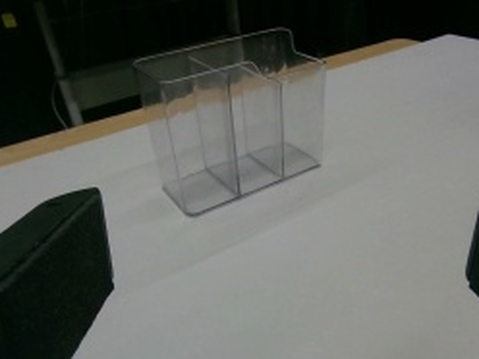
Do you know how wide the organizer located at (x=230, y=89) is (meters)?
0.134 meters
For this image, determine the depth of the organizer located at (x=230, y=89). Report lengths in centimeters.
27.5 centimeters
